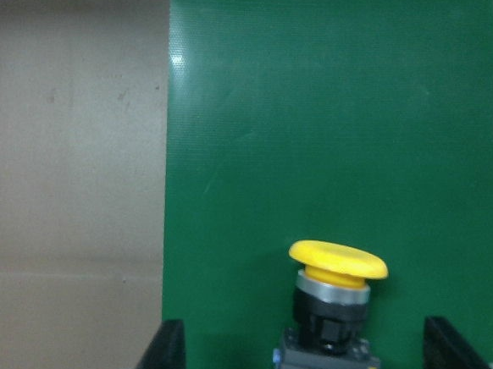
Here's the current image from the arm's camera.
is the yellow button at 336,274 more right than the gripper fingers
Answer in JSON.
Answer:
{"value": true}
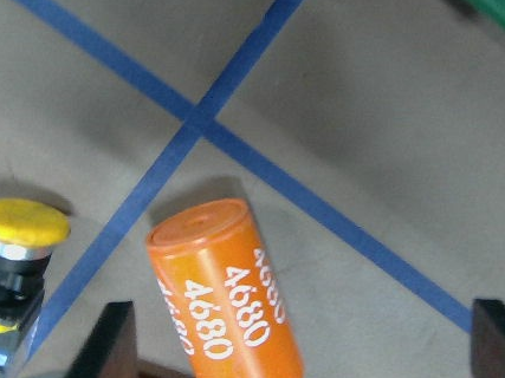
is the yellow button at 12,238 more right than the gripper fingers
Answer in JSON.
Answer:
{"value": false}
